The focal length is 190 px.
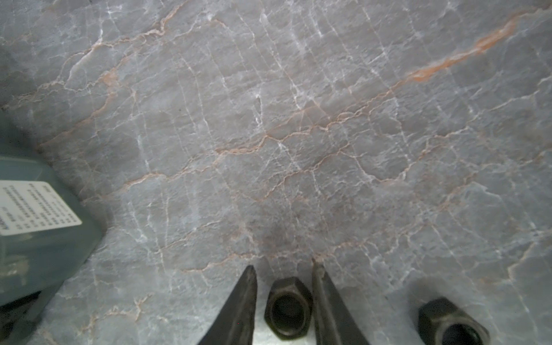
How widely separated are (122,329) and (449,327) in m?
0.165

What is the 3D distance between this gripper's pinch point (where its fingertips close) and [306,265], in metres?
0.014

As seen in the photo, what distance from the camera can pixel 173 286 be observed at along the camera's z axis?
0.355 ft

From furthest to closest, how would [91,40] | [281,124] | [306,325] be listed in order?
[91,40] > [281,124] > [306,325]

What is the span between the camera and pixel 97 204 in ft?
0.396

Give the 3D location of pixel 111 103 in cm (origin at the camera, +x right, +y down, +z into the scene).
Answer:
(-11.2, -3.8, 12.8)

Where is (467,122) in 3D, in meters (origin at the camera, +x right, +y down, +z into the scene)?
(0.090, -0.020, 0.095)

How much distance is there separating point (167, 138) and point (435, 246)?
15.3 centimetres

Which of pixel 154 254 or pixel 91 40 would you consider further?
pixel 91 40

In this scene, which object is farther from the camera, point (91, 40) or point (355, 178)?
point (91, 40)

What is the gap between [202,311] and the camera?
0.104 m

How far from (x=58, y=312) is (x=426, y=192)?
0.711 feet

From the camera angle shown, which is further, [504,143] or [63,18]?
[63,18]

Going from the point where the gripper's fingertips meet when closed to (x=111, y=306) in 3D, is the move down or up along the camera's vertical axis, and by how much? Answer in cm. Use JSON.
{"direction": "down", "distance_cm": 2.5}

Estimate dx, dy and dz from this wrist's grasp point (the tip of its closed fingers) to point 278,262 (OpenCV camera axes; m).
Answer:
(-0.001, -0.003, 0.007)

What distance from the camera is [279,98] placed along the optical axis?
4.37 inches

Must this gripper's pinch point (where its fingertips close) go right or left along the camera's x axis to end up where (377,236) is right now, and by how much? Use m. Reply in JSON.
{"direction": "right", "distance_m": 0.047}

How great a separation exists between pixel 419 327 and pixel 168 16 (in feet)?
0.707

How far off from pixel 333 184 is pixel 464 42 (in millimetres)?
96

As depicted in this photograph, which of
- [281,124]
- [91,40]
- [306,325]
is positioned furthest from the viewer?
[91,40]

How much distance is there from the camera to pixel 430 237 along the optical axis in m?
0.092

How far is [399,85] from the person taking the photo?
0.335ft

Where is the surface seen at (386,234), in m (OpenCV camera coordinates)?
(0.050, 0.032, 0.095)

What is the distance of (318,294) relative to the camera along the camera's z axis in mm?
83

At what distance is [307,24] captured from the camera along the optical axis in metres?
0.113

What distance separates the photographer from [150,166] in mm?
118

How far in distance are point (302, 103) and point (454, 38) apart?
83 millimetres
